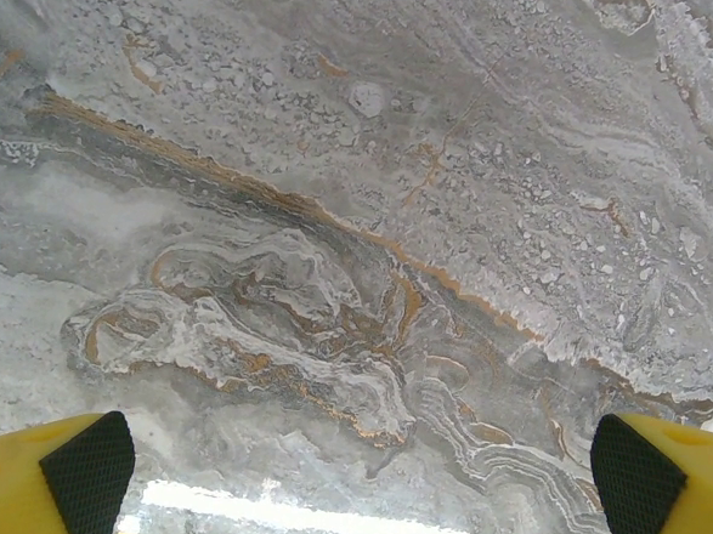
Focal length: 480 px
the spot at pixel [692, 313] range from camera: 172 mm
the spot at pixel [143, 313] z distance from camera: 133 mm
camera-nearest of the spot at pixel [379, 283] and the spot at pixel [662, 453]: The spot at pixel [662, 453]
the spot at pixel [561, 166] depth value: 156 mm
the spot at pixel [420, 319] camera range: 150 mm
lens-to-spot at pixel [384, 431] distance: 151 mm
